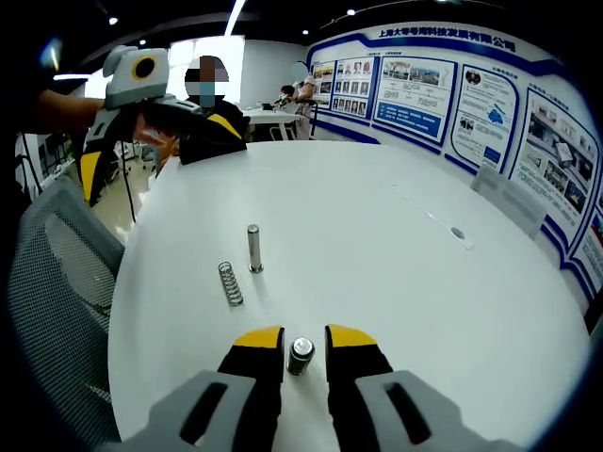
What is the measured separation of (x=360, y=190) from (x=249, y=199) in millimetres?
240

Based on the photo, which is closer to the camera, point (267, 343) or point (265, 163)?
point (267, 343)

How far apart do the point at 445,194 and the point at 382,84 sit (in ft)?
8.381

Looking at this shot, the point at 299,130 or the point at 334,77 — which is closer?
the point at 299,130

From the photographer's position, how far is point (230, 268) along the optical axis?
205mm

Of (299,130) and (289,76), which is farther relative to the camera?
(289,76)

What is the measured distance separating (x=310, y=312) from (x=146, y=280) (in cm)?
19.9

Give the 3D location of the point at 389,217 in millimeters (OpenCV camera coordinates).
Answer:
(156, -28, 343)

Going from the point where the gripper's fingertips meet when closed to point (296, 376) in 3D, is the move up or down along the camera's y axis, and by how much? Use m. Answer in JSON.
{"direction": "down", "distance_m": 0.056}

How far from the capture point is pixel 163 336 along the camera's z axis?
135mm

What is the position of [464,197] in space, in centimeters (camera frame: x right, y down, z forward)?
(58.7, -13.1, 54.8)

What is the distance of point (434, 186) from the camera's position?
54.9 centimetres

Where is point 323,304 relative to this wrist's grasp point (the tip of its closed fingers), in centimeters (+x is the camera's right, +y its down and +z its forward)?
(1.5, 1.2, 6.8)

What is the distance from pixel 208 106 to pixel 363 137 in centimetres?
266.4

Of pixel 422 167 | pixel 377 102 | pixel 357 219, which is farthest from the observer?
pixel 377 102

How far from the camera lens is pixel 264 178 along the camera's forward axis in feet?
1.402

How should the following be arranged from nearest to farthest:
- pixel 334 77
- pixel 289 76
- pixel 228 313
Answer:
1. pixel 228 313
2. pixel 334 77
3. pixel 289 76

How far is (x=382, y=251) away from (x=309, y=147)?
0.561 m

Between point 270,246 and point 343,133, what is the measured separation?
136.60 inches

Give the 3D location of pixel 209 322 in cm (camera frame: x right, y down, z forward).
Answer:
(-9.1, 8.5, 16.0)

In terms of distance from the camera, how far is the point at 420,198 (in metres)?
0.447

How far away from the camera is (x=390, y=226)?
322 millimetres

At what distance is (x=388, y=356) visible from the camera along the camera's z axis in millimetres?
148

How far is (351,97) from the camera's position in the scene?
2667mm

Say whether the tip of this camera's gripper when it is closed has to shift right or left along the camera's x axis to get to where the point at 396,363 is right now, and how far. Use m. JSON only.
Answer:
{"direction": "right", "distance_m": 0.081}

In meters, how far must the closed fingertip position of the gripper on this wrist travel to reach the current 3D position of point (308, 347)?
0.023

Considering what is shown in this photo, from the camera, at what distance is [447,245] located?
297mm
